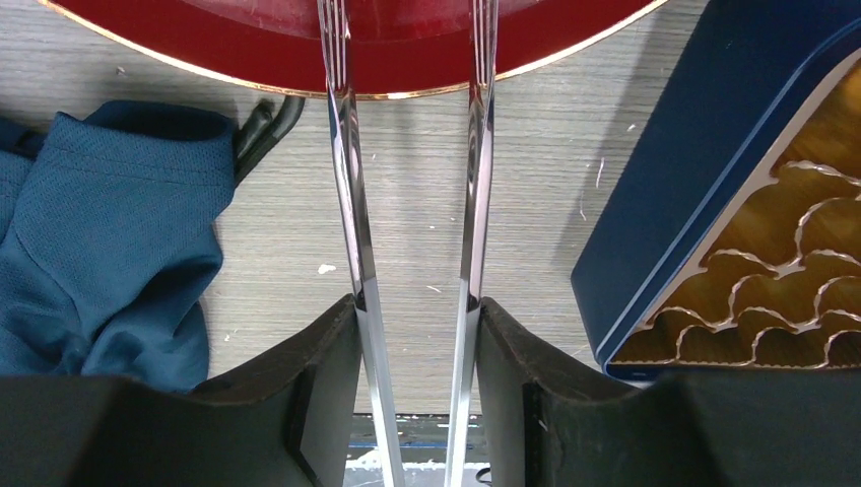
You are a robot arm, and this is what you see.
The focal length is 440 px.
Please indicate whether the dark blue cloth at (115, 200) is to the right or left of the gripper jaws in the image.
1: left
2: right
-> 1
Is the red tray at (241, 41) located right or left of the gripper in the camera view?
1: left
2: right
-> 1
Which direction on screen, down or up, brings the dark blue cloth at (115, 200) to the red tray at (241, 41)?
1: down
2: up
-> 2
